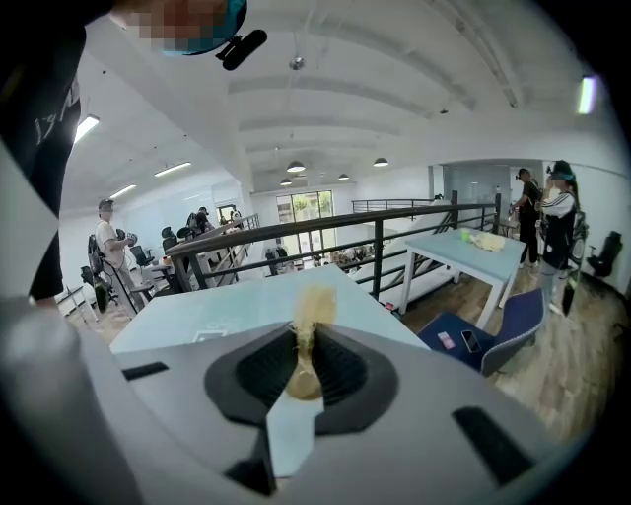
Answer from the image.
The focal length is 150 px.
The camera is separated from the spot at pixel 405,211 by 1.126 meters.
The camera is separated from the spot at pixel 355,284 by 0.653 meters.
The camera is separated from the spot at pixel 206,191 by 4.015 meters.
The camera is separated from the spot at pixel 275,309 by 0.556 meters.
The camera is separated from the spot at pixel 385,138 by 4.374 meters.
The camera is separated from the spot at pixel 446,262 by 0.764 meters.
The distance of the spot at pixel 385,138 from the spot at pixel 355,284 is about 6.286 meters.
